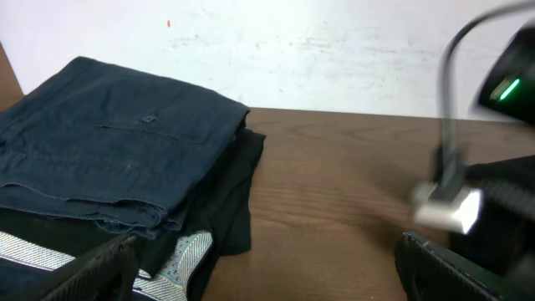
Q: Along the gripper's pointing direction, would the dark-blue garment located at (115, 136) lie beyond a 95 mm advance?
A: yes
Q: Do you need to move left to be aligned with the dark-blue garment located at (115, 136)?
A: yes
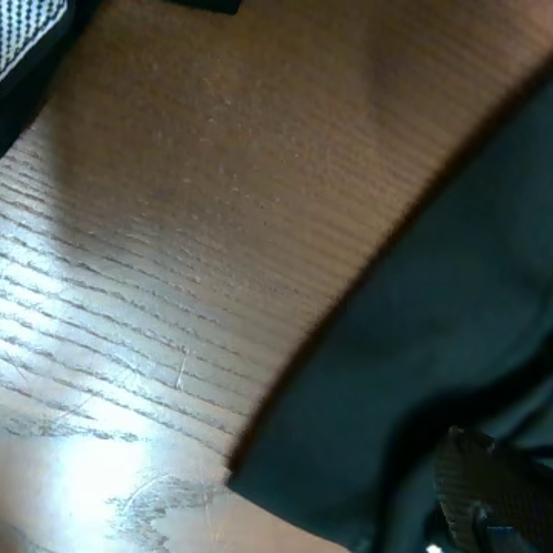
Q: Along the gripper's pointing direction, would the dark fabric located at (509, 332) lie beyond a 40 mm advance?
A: yes
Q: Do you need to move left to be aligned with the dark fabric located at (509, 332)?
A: no
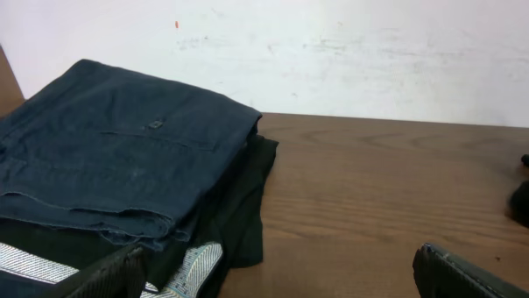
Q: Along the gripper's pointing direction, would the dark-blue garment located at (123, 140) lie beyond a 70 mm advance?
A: yes
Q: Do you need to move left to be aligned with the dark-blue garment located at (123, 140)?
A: yes
